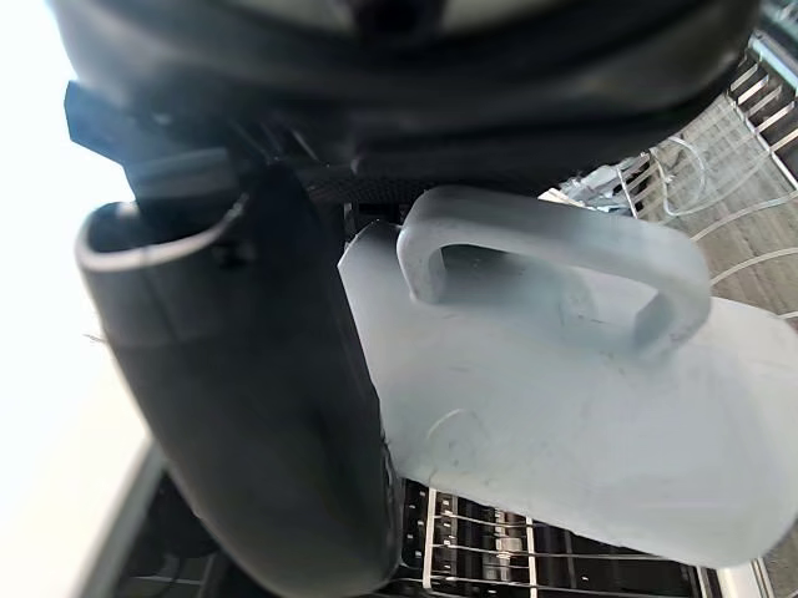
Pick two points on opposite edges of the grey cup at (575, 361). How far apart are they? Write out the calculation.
Physical size: about 6.6 cm
Endpoints: (534, 519), (615, 214)
Apparent size = sqrt((615 - 534)^2 + (519 - 214)^2) = 316 px
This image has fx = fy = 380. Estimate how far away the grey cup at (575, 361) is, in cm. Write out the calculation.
Depth = focal length * physical size / apparent size = 380 * 6.6 / 316 = 7.9 cm
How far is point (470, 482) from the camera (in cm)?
8.2
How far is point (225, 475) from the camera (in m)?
0.061
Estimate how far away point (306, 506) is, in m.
0.067
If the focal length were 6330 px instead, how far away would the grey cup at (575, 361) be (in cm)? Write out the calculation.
Depth = focal length * physical size / apparent size = 6330 * 6.6 / 316 = 132.2 cm
